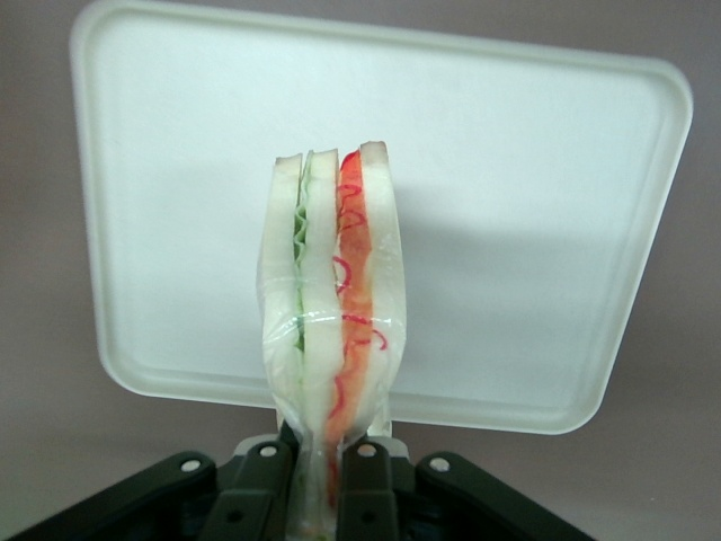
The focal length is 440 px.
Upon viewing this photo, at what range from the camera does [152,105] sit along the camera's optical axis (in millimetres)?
279

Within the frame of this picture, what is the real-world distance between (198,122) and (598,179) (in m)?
0.267

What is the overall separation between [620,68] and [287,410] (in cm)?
28.6

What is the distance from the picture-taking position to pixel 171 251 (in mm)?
310

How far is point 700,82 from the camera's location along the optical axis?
27.3 centimetres

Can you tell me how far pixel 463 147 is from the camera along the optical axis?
11.25 inches

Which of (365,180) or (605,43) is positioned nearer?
(365,180)

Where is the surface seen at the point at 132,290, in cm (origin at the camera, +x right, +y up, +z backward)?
(-16.9, -1.0, -31.9)

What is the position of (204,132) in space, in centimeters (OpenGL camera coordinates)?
(-10.4, 9.4, -28.5)

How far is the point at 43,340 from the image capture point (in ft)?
1.092

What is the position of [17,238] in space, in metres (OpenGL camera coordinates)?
(-0.246, 0.027, -0.308)

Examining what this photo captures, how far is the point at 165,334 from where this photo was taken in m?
0.330

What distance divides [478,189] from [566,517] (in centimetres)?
30.2

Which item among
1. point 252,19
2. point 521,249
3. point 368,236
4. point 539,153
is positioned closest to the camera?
point 368,236

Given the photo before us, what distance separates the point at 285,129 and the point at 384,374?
20.4 centimetres

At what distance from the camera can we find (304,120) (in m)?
0.282

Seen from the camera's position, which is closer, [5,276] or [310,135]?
[310,135]

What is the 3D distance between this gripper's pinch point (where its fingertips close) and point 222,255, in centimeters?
18.4

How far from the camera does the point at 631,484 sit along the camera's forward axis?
0.370 m

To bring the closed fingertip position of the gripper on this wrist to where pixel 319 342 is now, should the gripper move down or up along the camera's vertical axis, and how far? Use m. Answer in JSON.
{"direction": "up", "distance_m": 0.033}

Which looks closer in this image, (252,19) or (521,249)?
(252,19)

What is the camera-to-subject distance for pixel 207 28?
0.872 ft

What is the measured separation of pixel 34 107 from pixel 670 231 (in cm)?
43.5

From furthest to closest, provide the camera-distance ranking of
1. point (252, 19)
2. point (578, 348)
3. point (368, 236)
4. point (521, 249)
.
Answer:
point (578, 348) → point (521, 249) → point (252, 19) → point (368, 236)

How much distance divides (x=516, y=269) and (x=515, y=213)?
0.041m

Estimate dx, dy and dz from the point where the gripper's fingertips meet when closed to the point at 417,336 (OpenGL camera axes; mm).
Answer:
(52, 8, -164)

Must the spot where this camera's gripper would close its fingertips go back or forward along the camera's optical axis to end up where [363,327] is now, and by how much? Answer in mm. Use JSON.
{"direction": "back", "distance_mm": 29}
